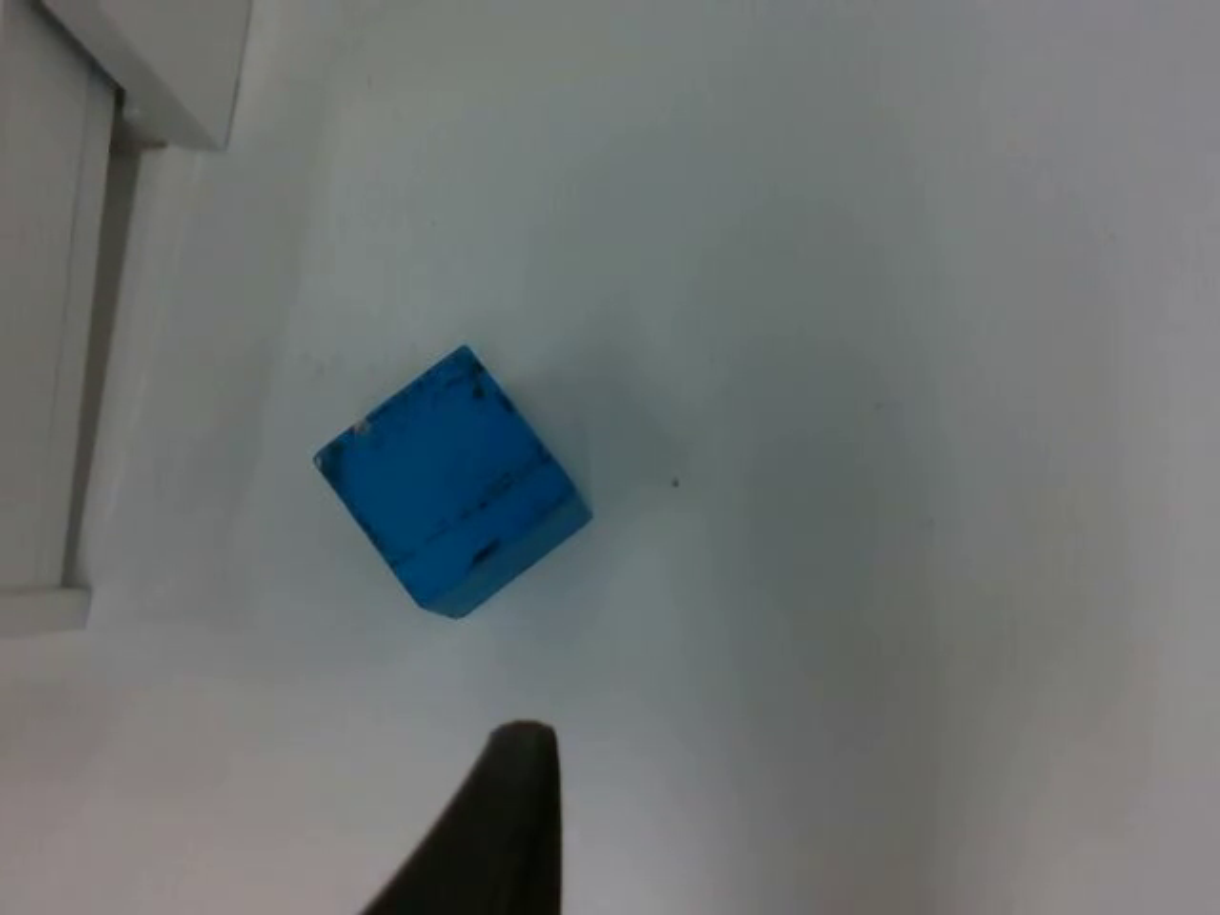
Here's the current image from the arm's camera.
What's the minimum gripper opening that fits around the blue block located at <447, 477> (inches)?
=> 2 inches.
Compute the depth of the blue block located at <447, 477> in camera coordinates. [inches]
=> 11 inches.
